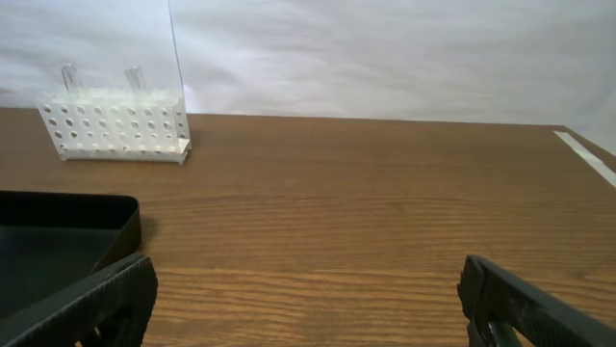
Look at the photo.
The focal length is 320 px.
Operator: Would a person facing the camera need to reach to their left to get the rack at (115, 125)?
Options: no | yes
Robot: no
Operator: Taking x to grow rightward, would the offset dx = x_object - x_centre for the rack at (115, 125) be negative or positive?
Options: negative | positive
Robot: negative
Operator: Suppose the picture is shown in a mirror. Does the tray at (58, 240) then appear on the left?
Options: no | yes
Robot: no
